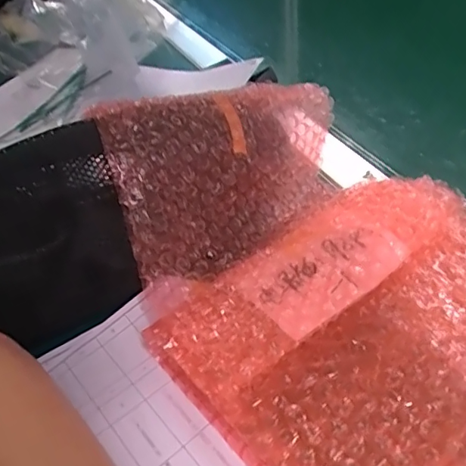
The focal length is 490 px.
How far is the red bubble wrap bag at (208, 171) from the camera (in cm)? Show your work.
Endpoints: (85, 114), (332, 114)
True size ~ 17.4 cm
Size in the image = 332 - 85 = 247 px
Depth = focal length * true size / size in the image = 490 * 17.4 / 247 = 34.5 cm
